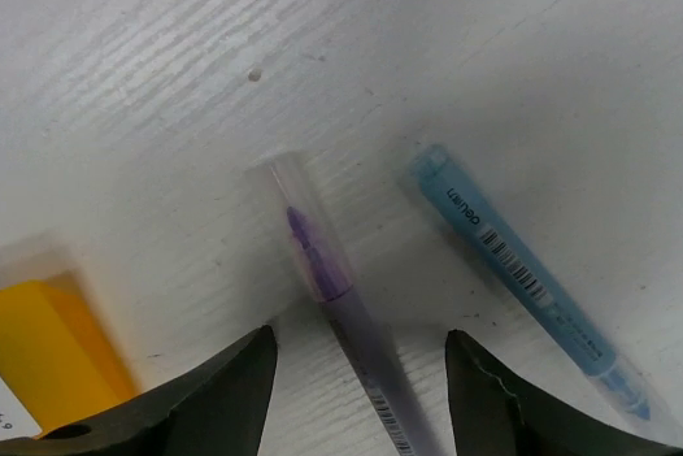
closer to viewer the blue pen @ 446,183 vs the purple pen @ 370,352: the blue pen
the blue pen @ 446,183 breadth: 1 centimeter
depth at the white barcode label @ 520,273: 14 centimeters
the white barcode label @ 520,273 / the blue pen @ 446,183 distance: 3 centimeters
